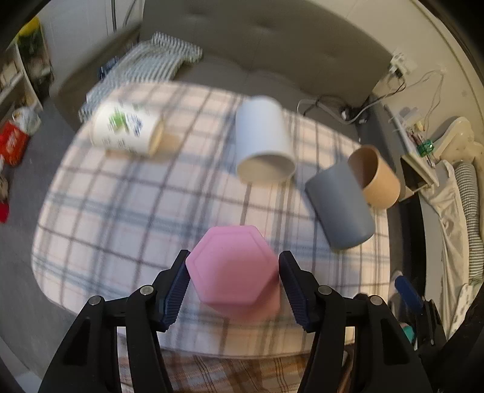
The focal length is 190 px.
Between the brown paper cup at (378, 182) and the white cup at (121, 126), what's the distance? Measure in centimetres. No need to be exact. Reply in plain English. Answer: Straight-line distance, the brown paper cup at (378, 182) to the white cup at (121, 126): 35 centimetres.
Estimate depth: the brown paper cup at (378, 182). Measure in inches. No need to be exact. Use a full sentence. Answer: The camera sees the brown paper cup at (378, 182) at a depth of 8 inches.
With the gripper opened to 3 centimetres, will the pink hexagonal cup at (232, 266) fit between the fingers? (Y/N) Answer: N
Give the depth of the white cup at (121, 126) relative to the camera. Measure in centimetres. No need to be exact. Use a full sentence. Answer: From where the picture was taken, the white cup at (121, 126) is about 17 centimetres away.
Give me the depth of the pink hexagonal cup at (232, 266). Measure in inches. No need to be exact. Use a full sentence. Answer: The pink hexagonal cup at (232, 266) sits 4 inches from the camera.
